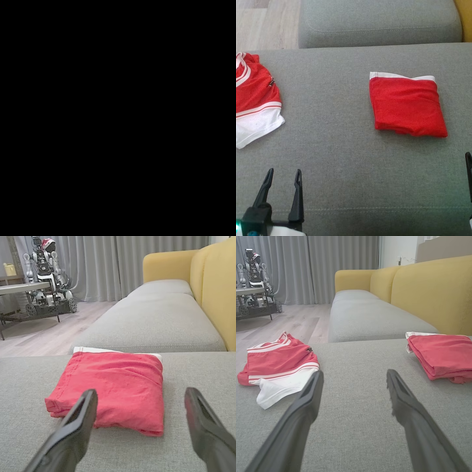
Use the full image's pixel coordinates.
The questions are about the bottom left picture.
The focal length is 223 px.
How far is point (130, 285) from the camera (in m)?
3.722
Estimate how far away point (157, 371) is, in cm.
33.0
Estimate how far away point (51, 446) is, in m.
0.073
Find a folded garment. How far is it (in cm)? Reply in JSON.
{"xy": [141, 393], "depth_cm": 28.2}
